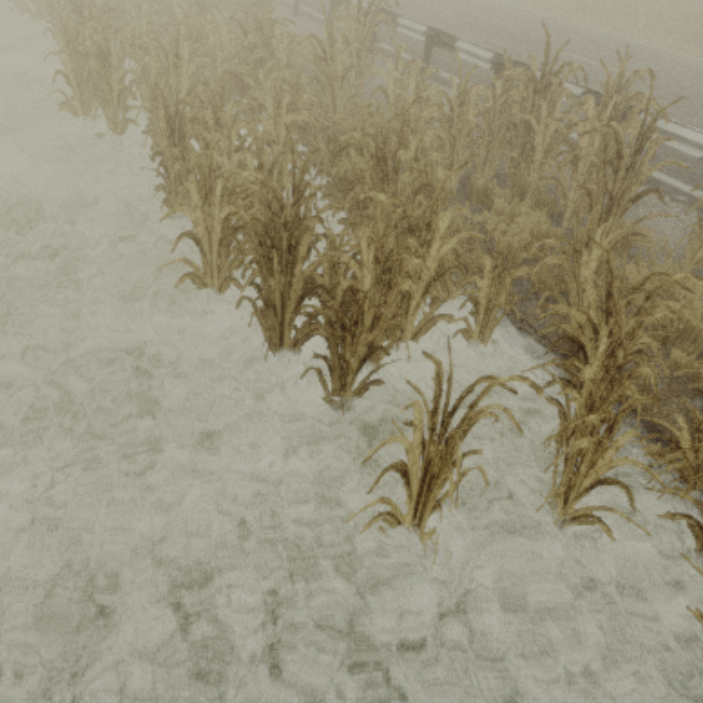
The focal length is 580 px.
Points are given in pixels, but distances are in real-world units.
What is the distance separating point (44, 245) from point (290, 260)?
12.6ft

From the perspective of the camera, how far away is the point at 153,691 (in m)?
3.60

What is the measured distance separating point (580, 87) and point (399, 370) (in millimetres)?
5867

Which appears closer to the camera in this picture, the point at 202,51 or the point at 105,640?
the point at 105,640

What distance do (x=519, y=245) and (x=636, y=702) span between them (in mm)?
3916

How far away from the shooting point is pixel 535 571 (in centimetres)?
441

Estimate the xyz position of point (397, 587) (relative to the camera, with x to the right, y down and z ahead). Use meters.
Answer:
(0.29, 1.55, 4.21)

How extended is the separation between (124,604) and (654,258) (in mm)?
6111

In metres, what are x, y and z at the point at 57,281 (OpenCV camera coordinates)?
(-3.30, -0.79, 6.19)

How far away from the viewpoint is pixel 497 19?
1534cm

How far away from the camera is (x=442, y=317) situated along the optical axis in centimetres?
541

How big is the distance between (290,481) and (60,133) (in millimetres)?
7763

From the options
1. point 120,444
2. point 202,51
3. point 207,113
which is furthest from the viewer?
point 202,51

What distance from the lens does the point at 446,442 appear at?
3.48 meters

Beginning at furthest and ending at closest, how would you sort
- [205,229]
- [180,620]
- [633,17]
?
[633,17] > [205,229] > [180,620]

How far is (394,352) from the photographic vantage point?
5.68 metres

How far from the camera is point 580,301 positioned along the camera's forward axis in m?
5.50

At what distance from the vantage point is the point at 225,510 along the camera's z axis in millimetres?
4468

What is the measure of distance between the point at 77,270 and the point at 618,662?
602cm

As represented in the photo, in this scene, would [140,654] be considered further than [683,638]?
No

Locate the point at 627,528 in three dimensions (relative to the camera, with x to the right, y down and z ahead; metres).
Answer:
(2.03, 1.27, 4.73)

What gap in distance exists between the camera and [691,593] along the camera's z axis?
4.43 metres

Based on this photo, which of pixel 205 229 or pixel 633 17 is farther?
pixel 633 17
